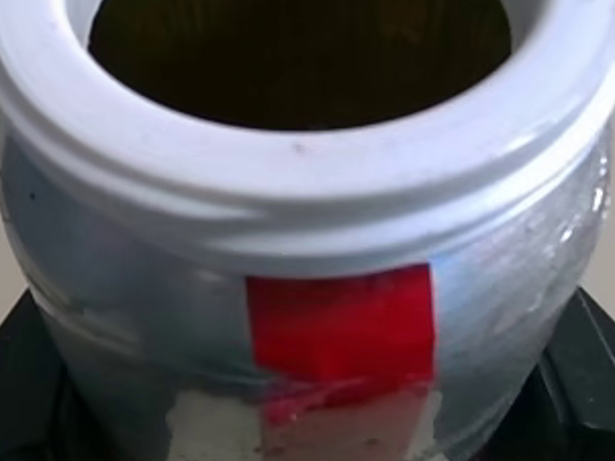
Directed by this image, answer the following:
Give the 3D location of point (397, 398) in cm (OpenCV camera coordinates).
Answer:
(0.7, 1.4, 6.8)

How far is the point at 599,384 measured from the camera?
0.287 feet

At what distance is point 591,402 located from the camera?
0.280ft

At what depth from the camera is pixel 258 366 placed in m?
0.06

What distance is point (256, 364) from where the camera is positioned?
6.3cm

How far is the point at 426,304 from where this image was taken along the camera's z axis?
0.06 metres

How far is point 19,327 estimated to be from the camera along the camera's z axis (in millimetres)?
93

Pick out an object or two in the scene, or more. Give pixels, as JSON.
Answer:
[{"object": "open bottle", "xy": [313, 192]}]

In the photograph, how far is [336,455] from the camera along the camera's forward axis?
0.247ft

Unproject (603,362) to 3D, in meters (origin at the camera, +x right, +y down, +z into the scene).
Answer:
(0.032, 0.014, 0.090)

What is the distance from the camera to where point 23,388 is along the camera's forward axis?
0.278ft
